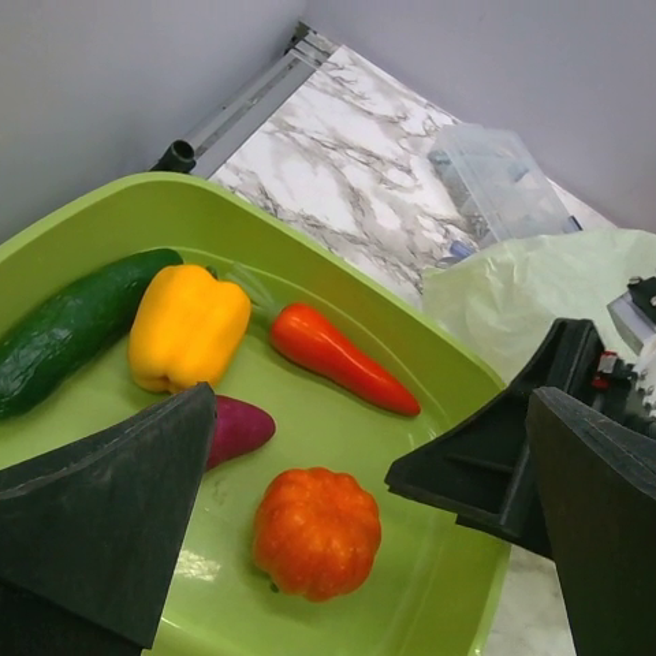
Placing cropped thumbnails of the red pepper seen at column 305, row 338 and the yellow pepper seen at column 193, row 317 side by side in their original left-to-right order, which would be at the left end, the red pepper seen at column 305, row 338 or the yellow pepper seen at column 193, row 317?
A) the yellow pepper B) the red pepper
A)

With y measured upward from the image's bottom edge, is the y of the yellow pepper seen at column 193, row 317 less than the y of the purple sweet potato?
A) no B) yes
A)

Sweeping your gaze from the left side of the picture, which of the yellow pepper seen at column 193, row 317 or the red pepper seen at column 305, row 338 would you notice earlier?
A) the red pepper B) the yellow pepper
B)

